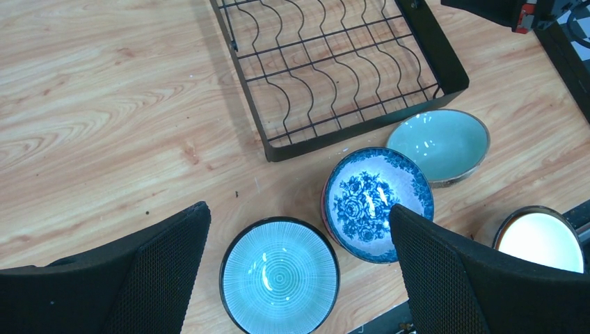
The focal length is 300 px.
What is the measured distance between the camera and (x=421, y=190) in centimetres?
32.3

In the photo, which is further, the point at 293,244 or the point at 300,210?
the point at 300,210

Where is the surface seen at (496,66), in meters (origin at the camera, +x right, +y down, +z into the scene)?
(0.326, -0.172, 0.494)

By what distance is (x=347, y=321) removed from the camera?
36.4 centimetres

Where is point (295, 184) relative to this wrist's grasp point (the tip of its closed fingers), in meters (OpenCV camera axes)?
(-0.006, 0.000, 0.253)

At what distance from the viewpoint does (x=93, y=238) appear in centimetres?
35.5

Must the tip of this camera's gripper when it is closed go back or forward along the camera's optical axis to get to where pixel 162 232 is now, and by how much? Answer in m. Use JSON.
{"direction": "back", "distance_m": 0.049}

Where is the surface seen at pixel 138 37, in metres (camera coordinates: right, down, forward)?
(-0.236, -0.192, 0.433)

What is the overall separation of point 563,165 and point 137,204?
2.022 ft

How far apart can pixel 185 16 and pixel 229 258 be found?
373 mm

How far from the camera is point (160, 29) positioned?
1.444ft

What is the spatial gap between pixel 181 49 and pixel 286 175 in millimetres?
241

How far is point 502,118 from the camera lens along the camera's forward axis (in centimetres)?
46.8

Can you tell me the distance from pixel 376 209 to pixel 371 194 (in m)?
0.02

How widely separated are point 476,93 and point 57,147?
607 millimetres

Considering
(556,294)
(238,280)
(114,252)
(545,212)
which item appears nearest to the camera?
(556,294)

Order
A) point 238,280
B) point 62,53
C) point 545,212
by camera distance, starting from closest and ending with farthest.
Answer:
1. point 238,280
2. point 545,212
3. point 62,53

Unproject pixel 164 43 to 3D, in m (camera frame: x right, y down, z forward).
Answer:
(-0.198, -0.185, 0.435)

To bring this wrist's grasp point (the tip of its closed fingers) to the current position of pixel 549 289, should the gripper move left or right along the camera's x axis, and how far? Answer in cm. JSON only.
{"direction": "right", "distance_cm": 4.6}

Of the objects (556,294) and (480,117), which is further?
(480,117)

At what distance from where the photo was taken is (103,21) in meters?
0.43

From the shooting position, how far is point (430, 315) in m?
0.10

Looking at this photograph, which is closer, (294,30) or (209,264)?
(209,264)

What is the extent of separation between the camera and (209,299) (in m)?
0.35

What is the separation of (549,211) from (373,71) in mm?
293

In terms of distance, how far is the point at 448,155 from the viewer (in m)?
0.39

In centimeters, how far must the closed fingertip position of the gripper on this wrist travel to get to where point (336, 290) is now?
18.1
